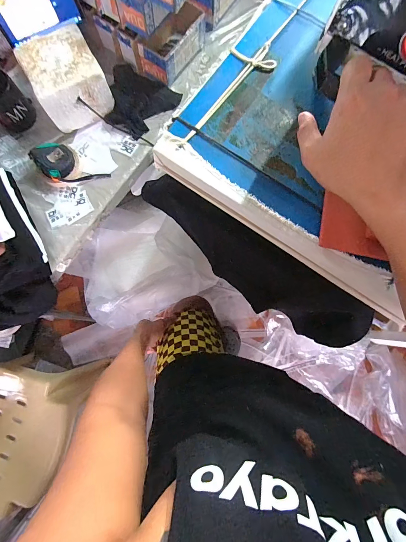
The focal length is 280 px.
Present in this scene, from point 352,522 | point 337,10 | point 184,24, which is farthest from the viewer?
point 184,24

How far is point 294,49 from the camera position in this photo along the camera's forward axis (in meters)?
0.398

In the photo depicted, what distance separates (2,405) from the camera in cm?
89.3

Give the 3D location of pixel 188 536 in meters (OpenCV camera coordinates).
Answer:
(-0.009, 0.156, 0.167)

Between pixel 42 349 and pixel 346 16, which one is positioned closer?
pixel 346 16

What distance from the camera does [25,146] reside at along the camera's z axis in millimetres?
662

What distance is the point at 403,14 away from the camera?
0.233 m

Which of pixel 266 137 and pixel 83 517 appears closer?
pixel 83 517

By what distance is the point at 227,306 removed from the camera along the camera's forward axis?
4.315 ft

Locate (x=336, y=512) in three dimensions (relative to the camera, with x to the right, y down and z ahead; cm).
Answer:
(9.5, 17.1, 20.1)

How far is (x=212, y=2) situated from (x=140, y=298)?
2.454 feet

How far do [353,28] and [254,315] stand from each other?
1132 mm

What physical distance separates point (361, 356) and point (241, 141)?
112.9cm

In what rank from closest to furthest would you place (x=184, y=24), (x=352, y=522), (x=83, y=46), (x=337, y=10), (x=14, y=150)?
(x=352, y=522), (x=337, y=10), (x=83, y=46), (x=14, y=150), (x=184, y=24)

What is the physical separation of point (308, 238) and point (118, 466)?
1.047 feet

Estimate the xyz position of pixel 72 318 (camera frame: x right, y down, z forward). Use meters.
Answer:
(-0.617, 0.225, 1.344)

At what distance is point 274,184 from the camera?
36.9cm

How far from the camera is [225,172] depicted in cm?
37.2

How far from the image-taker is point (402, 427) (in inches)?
46.68

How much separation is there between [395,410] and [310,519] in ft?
4.335

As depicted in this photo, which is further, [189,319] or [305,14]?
[189,319]

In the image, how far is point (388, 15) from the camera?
0.237 meters

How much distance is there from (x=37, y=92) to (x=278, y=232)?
56.4cm
